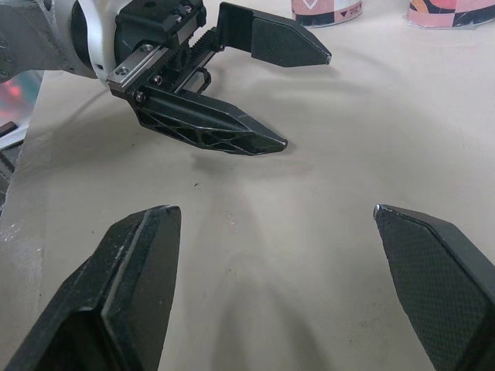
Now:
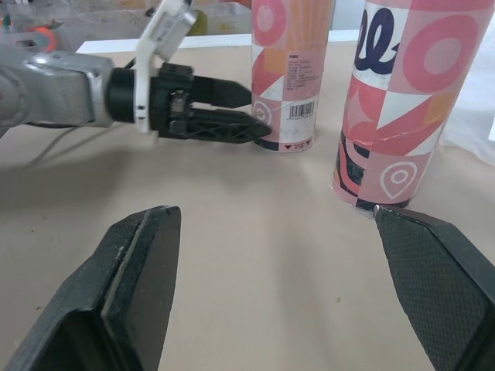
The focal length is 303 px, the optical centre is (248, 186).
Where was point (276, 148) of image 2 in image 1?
[332, 20]
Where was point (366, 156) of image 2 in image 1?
out of view
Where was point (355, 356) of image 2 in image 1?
out of view
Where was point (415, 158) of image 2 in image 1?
out of view
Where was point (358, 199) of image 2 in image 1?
[456, 14]
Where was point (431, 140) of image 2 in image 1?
out of view
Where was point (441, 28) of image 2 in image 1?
out of view
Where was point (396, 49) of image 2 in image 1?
out of view
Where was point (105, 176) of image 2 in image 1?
hidden
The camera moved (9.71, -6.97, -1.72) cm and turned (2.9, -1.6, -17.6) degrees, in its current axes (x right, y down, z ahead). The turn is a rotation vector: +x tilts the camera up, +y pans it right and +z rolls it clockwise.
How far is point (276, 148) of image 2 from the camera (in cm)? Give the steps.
Same point in image 1: (332, 20)
Lens distortion: small
Without the rotation = (332, 20) rotated by (-2.9, 1.6, 17.6) degrees = (382, 71)
Parallax in x = 382 - 276 = 106 px
Pixels from centre = 382 - 248 = 134 px
Depth = (focal length * move right - pixels from centre * move ahead) / parallax = (303 * 9.71 - 134 * (-1.72)) / 106 = (2942.13 - (-230.48)) / 106 = 3172.61 / 106 = 29.9 cm
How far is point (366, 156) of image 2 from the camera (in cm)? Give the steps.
Same point in image 1: out of view, so can't triangulate
Estimated depth: about 20.5 cm
